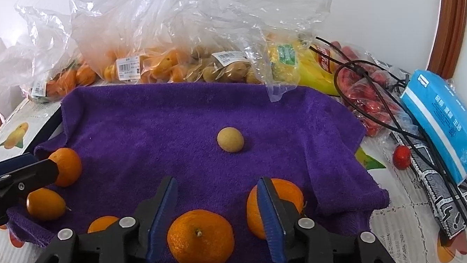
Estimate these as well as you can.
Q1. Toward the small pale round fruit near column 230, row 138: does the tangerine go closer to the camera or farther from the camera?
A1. farther

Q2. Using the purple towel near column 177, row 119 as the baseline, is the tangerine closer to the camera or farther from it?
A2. closer

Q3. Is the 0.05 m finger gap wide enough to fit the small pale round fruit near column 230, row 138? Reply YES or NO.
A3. YES.

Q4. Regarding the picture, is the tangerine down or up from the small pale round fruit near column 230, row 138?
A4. down

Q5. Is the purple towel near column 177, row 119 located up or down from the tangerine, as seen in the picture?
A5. up

